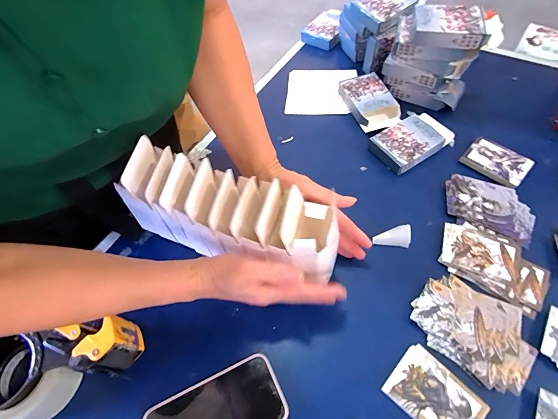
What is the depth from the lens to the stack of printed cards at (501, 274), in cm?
44.1
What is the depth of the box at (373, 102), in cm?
61.9
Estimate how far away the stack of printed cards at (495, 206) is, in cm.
48.9
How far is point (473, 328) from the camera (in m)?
0.396
